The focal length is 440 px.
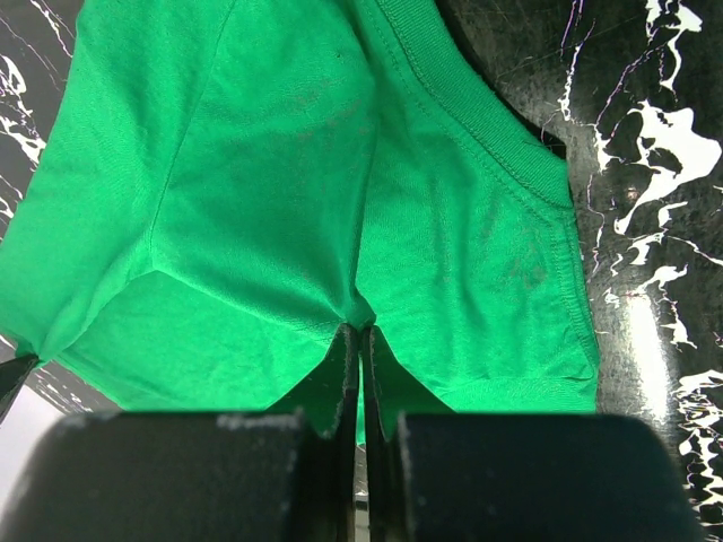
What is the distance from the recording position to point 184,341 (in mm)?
400

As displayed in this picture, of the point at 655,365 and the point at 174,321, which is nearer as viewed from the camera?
the point at 655,365

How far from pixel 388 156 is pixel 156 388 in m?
0.43

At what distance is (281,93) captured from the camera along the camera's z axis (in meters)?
0.19

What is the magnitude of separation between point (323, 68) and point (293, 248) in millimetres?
76

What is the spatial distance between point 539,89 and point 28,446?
0.88 m

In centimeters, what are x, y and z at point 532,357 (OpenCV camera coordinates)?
(9.6, 4.7, 25.3)

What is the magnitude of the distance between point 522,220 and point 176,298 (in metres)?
0.28

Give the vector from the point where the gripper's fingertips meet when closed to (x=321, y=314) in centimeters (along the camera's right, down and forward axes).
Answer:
(-1.8, -0.3, 4.4)

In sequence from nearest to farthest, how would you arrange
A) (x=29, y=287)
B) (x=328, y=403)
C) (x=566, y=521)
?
1. (x=566, y=521)
2. (x=328, y=403)
3. (x=29, y=287)

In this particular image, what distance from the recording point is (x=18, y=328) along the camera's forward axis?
0.43m

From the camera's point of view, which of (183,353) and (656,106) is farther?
(183,353)

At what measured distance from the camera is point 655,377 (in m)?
0.24

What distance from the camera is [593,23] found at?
0.15 meters

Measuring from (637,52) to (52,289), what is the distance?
42.2 centimetres

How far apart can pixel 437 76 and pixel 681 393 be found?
0.22 metres

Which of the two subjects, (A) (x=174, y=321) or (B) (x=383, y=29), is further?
(A) (x=174, y=321)

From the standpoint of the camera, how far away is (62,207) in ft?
0.95

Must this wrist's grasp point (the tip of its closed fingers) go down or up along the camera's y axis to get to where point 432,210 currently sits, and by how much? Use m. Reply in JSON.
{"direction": "up", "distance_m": 0.051}

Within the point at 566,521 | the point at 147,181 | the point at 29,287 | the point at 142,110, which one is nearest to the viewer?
the point at 566,521

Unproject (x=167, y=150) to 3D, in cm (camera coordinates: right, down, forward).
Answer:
(-10.4, -6.6, 23.0)

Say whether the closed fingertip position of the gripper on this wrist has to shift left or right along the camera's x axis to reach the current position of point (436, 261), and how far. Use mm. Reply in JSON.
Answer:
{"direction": "right", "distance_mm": 39}

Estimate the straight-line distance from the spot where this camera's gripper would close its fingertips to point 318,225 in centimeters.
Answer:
6.5

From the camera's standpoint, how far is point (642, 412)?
267mm

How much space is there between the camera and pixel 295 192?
20.1 centimetres

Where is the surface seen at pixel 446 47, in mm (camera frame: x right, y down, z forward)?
(31, -87, 167)

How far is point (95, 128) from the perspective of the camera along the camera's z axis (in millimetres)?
240
